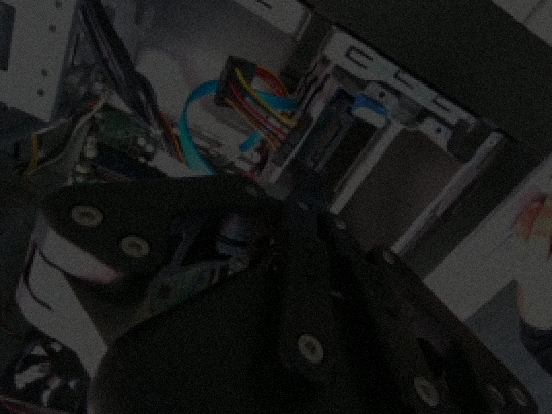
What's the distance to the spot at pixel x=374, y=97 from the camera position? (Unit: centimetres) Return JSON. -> {"answer_cm": 17}
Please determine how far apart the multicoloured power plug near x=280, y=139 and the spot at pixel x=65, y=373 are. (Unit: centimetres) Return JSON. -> {"answer_cm": 33}
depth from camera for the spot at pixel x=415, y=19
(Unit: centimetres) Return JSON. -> {"answer_cm": 14}
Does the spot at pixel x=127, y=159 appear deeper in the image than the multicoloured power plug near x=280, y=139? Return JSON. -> {"answer": true}
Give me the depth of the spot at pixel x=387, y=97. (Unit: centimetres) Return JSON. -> {"answer_cm": 16}
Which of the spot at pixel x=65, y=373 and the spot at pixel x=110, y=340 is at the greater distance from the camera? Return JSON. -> {"answer": "spot at pixel x=65, y=373"}
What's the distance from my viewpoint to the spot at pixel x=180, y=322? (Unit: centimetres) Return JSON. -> {"answer_cm": 6}
